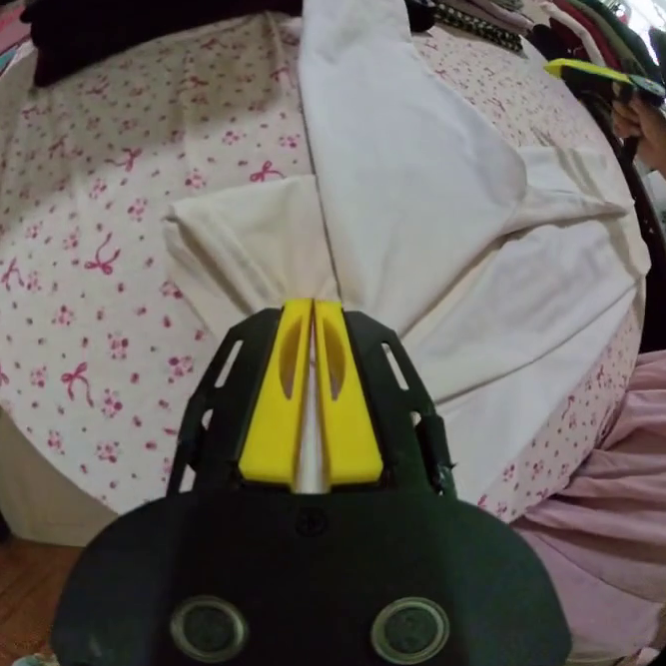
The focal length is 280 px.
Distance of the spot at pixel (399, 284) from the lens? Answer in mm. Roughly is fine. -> 209
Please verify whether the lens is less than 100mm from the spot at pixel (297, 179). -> Nope.
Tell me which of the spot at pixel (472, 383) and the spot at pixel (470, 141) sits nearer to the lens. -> spot at pixel (472, 383)
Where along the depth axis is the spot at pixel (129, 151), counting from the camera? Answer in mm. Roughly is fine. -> 171
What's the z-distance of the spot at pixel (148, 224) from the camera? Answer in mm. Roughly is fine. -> 172
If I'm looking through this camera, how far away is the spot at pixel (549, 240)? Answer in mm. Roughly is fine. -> 243
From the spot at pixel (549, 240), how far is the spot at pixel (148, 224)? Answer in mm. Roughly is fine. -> 384
